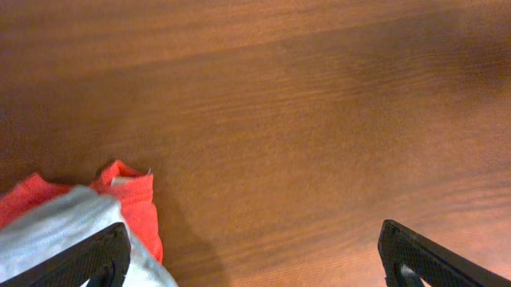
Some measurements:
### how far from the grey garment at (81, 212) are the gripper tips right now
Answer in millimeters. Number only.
213

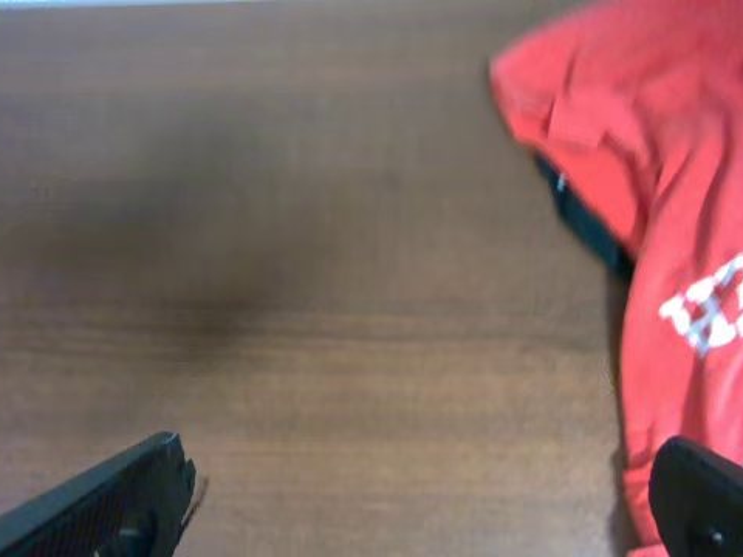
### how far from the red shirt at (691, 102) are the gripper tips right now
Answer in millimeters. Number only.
438

